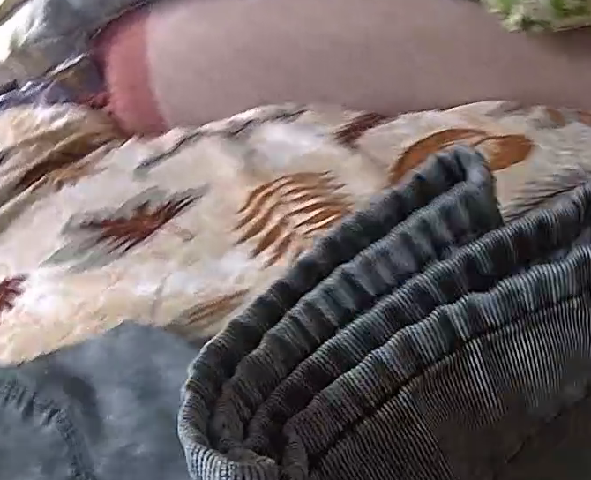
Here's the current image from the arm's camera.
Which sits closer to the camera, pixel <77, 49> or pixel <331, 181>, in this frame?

Pixel <331, 181>.

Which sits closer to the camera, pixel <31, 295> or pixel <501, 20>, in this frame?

Pixel <31, 295>.

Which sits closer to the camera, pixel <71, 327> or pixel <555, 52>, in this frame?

Pixel <71, 327>.

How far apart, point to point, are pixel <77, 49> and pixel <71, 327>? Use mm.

508 mm.

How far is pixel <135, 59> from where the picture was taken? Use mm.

689 mm.

